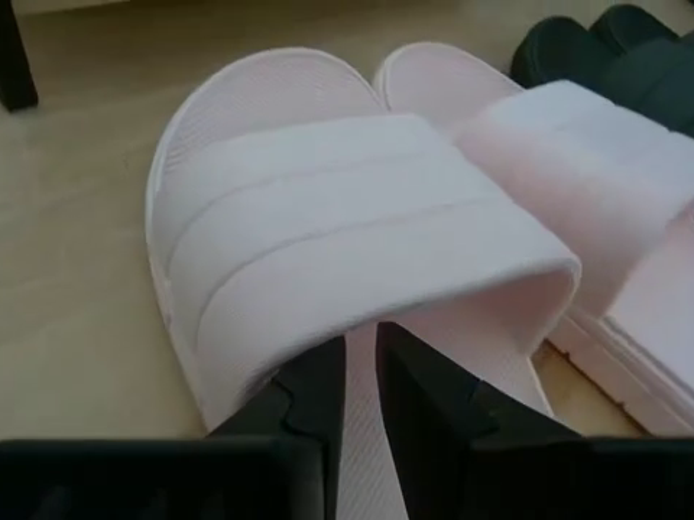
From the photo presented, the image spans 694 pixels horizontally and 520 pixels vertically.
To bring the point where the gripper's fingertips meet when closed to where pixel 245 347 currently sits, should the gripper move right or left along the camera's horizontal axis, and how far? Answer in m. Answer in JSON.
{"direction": "left", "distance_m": 0.023}

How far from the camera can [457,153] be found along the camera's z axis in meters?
0.138

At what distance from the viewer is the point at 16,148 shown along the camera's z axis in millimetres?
148

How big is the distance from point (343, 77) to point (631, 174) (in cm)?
10.7

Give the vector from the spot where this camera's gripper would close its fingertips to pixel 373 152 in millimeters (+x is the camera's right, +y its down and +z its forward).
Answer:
(4, -50, 21)

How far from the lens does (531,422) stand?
0.063m

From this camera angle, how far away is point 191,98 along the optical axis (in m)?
0.151

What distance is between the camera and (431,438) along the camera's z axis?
0.230ft

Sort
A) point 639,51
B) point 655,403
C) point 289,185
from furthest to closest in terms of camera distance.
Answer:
point 639,51, point 655,403, point 289,185

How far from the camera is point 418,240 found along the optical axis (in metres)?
0.107

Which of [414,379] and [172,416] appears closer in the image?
[414,379]

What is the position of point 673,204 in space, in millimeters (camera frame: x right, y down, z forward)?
(103, -18, 153)

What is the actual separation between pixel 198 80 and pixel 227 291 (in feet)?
0.433

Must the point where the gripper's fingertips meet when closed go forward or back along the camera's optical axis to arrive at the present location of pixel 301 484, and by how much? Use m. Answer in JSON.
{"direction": "back", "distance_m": 0.071}

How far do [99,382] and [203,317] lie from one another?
4.5 cm

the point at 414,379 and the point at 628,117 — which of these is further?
the point at 628,117

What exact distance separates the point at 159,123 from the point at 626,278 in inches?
6.74

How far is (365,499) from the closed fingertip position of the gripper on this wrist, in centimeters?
4.3

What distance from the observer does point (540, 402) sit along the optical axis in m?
0.155

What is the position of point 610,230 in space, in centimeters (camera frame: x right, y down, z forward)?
(8.2, -0.9, 15.1)

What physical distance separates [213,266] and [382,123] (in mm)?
70

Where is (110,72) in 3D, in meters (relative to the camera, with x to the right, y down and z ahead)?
(-0.094, -0.074, 0.179)

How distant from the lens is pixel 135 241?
0.479 ft

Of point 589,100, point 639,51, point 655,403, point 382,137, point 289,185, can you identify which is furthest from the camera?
point 639,51

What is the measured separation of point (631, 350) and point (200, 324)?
5.71 inches

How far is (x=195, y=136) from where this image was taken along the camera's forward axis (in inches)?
5.62

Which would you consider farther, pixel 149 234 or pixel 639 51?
pixel 639 51
